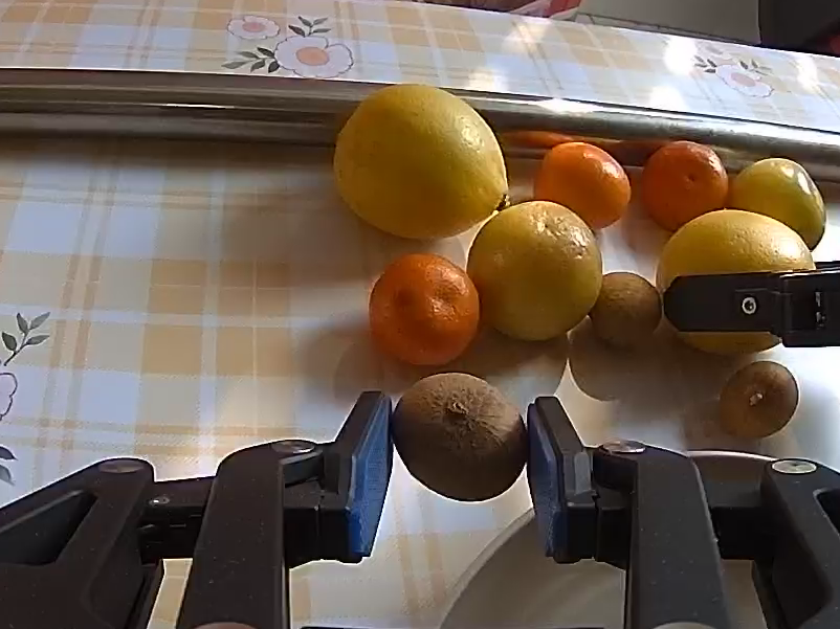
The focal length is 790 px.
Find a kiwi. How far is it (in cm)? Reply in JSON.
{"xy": [462, 435], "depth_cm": 14.1}
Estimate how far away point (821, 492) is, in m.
0.086
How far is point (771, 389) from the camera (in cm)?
25.0
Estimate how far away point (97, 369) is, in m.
0.224
